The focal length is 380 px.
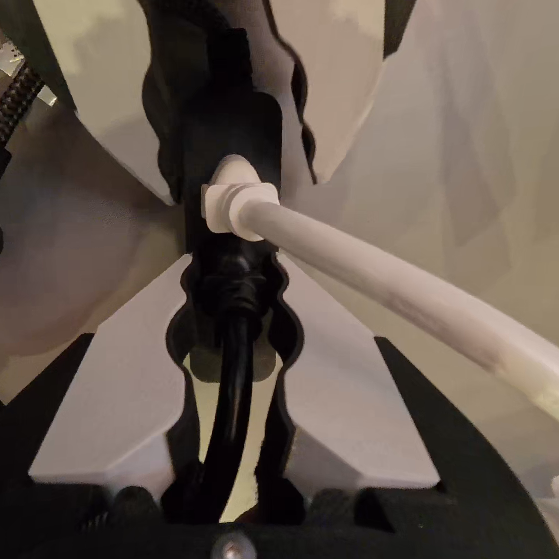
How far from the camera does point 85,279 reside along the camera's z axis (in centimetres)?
16.7

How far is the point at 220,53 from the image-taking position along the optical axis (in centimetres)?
14.8

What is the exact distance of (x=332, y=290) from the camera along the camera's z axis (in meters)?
0.194

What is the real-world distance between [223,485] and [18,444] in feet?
0.149

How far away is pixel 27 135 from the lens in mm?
151

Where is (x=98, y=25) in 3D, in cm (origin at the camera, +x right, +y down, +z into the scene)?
(-4.6, -6.3, 9.2)

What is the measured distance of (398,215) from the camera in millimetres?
191

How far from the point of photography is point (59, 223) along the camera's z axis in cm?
16.0

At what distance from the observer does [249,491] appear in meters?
0.207

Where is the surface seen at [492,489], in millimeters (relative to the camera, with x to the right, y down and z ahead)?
(34, 34, 66)

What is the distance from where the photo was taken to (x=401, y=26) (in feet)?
0.342

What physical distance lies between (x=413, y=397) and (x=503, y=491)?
0.068ft

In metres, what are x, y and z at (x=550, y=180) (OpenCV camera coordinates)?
(0.125, -0.046, 0.202)

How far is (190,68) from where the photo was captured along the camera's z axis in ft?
0.521
